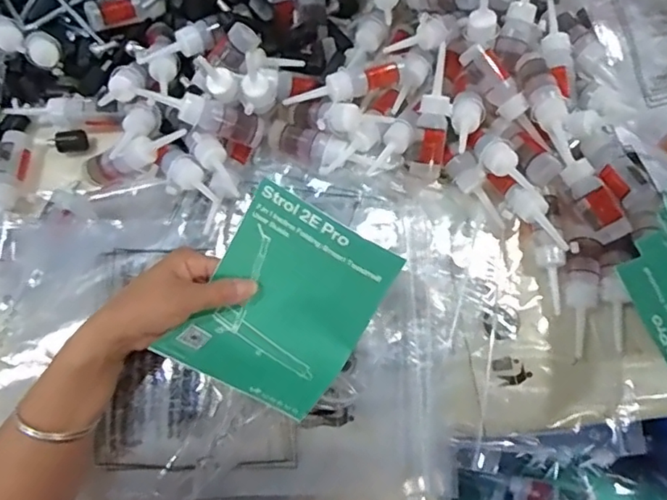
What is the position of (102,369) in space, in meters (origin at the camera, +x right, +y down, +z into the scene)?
(-0.179, 0.092, 0.440)

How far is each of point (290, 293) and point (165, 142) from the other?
168 millimetres

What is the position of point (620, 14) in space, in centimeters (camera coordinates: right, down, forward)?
(25.0, -20.5, 49.4)

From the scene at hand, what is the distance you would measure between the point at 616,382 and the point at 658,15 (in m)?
0.324

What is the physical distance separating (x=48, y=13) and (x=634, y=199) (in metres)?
0.550

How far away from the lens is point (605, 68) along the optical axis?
496mm

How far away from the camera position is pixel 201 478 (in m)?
0.443

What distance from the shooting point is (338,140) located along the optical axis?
1.623 ft

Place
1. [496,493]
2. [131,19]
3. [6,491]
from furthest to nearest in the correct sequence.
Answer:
1. [496,493]
2. [131,19]
3. [6,491]

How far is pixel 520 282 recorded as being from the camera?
0.485 m

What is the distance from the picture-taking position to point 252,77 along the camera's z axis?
46.3 centimetres

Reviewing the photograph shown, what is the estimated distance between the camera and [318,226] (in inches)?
16.64

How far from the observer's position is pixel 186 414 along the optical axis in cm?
46.7

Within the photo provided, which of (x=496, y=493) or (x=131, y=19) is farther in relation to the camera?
(x=496, y=493)

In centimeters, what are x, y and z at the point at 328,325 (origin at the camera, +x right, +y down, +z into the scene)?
(-0.4, 5.8, 43.8)

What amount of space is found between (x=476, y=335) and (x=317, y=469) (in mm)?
174

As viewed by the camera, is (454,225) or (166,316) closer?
(166,316)

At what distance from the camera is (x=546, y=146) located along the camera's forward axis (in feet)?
1.581

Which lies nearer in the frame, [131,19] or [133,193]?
[133,193]

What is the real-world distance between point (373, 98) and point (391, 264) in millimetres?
181

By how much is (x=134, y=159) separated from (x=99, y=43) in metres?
0.134

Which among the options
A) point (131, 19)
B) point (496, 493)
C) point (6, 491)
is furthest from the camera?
point (496, 493)

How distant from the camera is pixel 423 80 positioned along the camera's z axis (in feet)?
1.689
